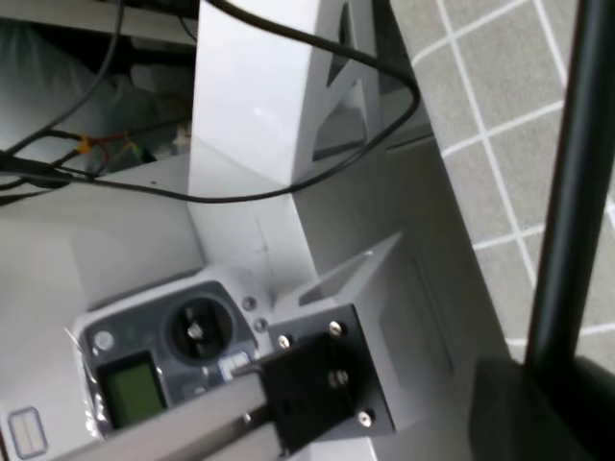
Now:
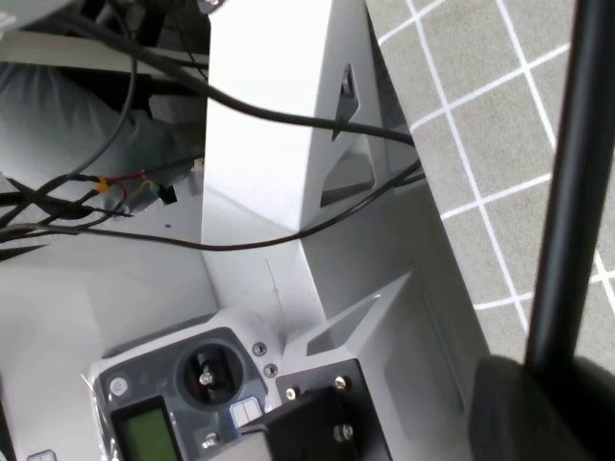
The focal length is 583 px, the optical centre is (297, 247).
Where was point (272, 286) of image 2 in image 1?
[261, 244]
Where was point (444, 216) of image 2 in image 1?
[445, 153]
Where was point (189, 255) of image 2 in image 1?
[176, 214]
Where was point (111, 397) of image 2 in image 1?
[97, 351]
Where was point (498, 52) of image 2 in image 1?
out of view
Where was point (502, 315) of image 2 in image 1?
[503, 253]
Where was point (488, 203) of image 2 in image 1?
[493, 136]
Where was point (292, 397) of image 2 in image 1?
[285, 344]
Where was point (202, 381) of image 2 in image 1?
[191, 334]
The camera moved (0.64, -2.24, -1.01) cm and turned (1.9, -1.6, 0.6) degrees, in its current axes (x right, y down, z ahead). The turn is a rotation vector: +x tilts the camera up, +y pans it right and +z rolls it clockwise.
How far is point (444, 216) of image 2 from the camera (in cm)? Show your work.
Match in image 1: (445, 153)
Lens distortion: small
With the camera's turn undone = (445, 153) rotated by (-1.9, 1.6, -0.6) degrees = (461, 170)
Shift in y = 170 − 216 = -46 px
Pixels from centre = 170 − 247 = -77 px
Depth = (focal length × move down − pixels from centre × move ahead) / shift = (583 × (-2.24) − (-77) × (-1.01)) / (-46) = (-1305.92 − 77.77) / (-46) = -1383.69 / (-46) = 30.1 cm
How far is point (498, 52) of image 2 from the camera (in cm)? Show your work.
Match in image 1: out of view, so can't triangulate
Depth by eye ≈ 27.2 cm
